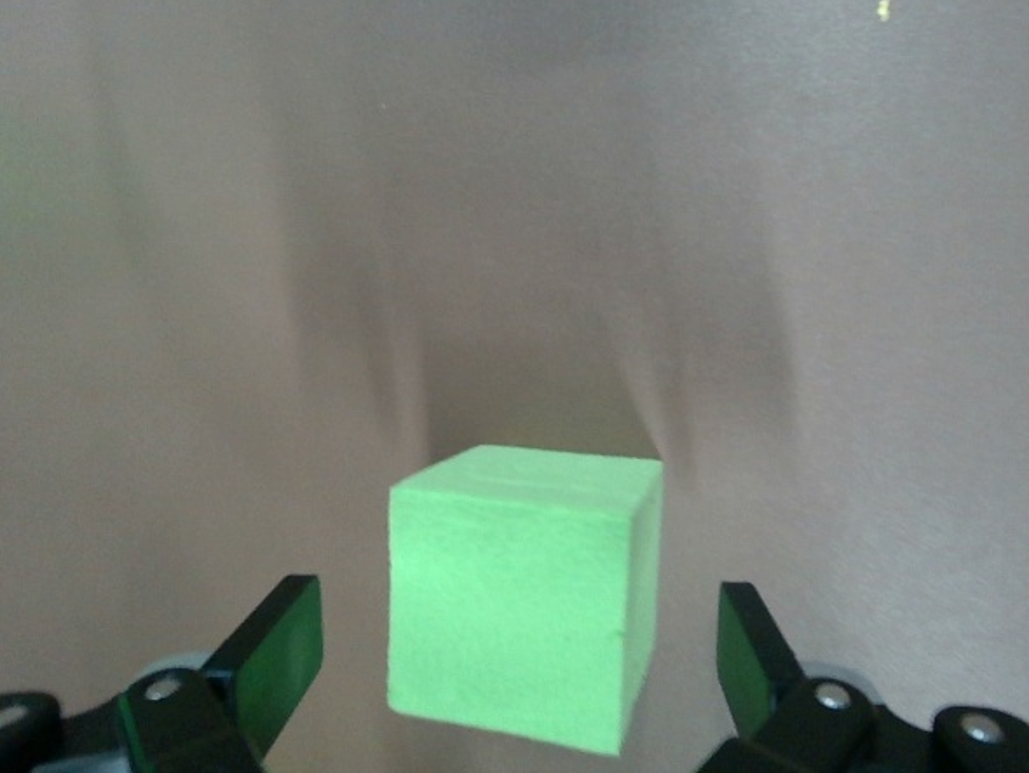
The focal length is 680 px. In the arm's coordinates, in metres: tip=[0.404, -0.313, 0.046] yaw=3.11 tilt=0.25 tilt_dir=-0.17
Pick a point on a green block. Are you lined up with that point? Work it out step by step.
Green block: at (525, 590)
Where the gripper would land: (521, 617)
Offset right in the picture ≈ 0.003 m
Offset up in the picture ≈ 0.009 m
Picture right, in the arm's axes = (cos(yaw), sin(yaw)) = (cos(3.11), sin(3.11)) = (-1.000, 0.032)
Picture up, in the arm's axes = (-sin(yaw), cos(yaw)) = (-0.032, -1.000)
Move = offset right × picture right + offset up × picture up = 0.003 × (-1.000, 0.032) + 0.009 × (-0.032, -1.000) = (-0.003, -0.009) m
Goal = tip + move = (0.404, -0.313) + (-0.003, -0.009) = (0.401, -0.322) m
Length of the move = √((-0.003)² + (-0.009)²) = 0.009 m
Lined up (within 0.02 m)? 0.009 < 0.02, so yes
